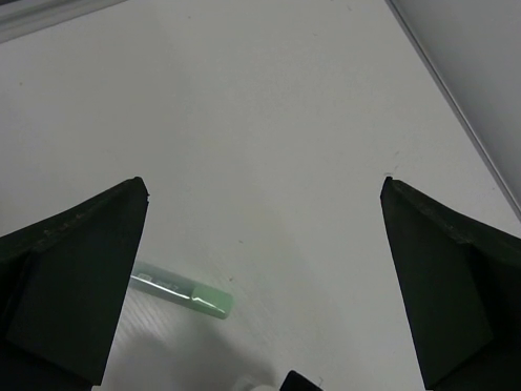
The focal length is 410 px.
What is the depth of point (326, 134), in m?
0.534
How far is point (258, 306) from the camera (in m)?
0.419
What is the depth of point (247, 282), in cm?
42.0
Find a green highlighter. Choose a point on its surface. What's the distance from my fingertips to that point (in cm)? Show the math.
Where the fingertips would meet: at (262, 190), depth ~ 14.9 cm
Green highlighter: at (149, 280), depth ~ 37.1 cm
Forward = object depth - fingertip depth = 37.1 - 14.9 = 22.2 cm
Right of the fingertips ~ -11.3 cm
Down from the fingertips ~ 10.9 cm
Total distance = sqrt(forward**2 + right**2 + down**2) = sqrt(22.2**2 + (-11.3)**2 + 10.9**2) = 27.2 cm
